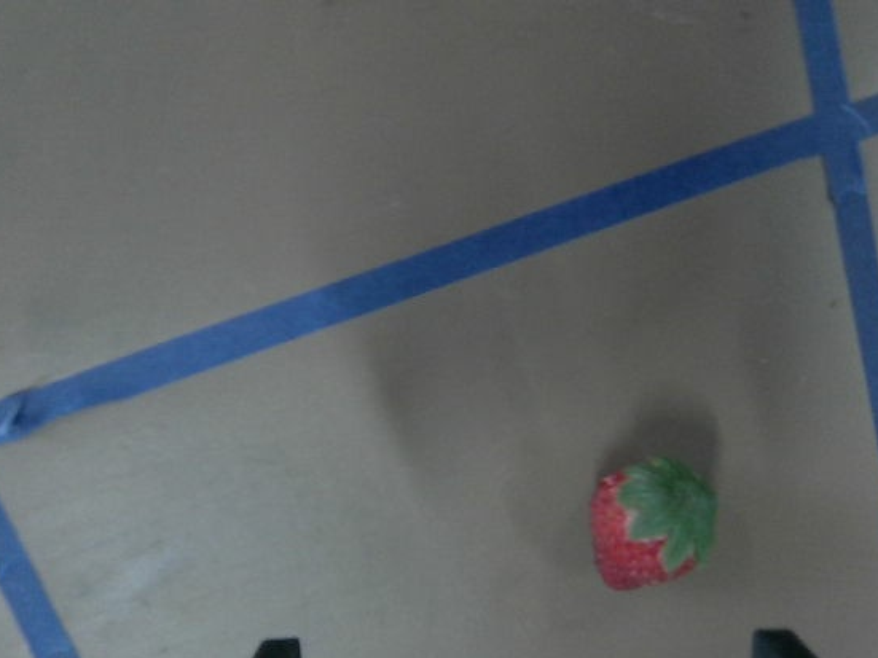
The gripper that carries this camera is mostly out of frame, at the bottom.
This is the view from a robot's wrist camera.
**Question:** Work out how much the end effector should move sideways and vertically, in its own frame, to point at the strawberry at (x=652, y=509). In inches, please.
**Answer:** It's 1.3 inches to the right and 1.0 inches up.

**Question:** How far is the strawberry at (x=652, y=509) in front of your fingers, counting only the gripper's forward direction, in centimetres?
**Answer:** About 2.3 centimetres.

